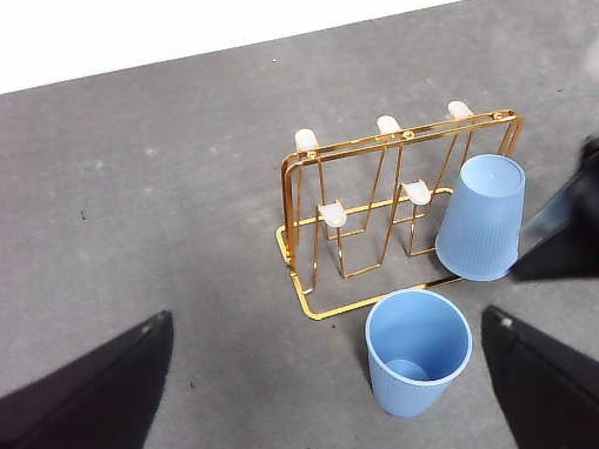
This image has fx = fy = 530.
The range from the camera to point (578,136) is 71.8 cm.
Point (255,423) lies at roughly 48.7 cm from the camera.
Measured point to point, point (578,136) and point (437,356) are 43.3 cm apart.
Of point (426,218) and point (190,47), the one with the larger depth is point (190,47).
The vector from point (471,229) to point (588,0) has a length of 70.6 cm.
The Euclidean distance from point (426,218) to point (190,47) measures 46.3 cm.
